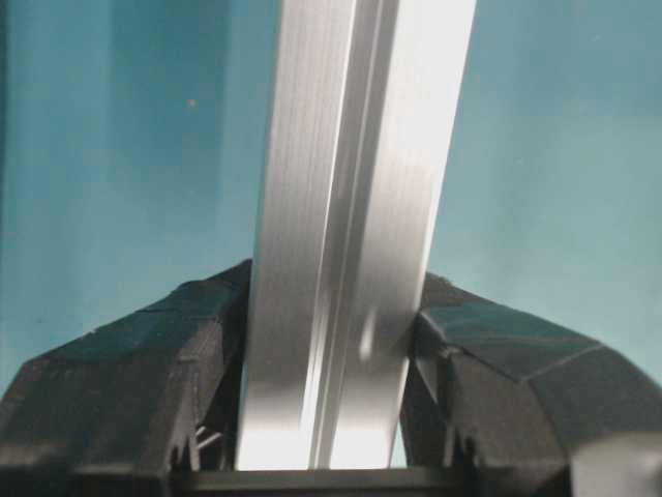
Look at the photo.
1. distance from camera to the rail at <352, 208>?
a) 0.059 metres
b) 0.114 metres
b
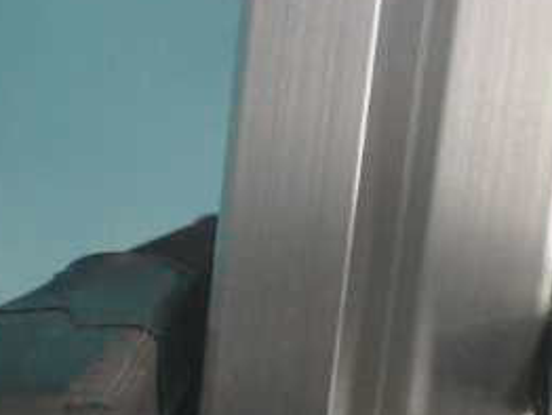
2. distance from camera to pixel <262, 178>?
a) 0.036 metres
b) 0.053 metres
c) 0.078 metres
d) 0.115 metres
d
